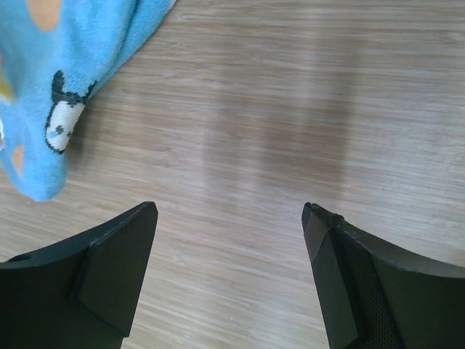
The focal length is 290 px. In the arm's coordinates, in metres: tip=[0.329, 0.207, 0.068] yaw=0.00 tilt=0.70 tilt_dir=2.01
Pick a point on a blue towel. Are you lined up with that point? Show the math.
Blue towel: at (55, 68)
Going straight down, the gripper lands at: (255, 182)
Gap right in the picture ≈ -0.133 m
Gap up in the picture ≈ 0.075 m
Picture right, in the arm's axes = (cos(yaw), sin(yaw)) = (cos(0.00), sin(0.00)) = (1.000, 0.000)
Picture up, in the arm's axes = (-sin(yaw), cos(yaw)) = (0.000, 1.000)
Move = gap right × picture right + gap up × picture up = -0.133 × (1.000, 0.000) + 0.075 × (0.000, 1.000) = (-0.133, 0.075) m
New position = tip + move = (0.329, 0.207) + (-0.133, 0.075) = (0.196, 0.282) m
Length of the move = √((-0.133)² + 0.075²) = 0.153 m
Lined up (within 0.02 m)? 0.153 ≥ 0.02, so no
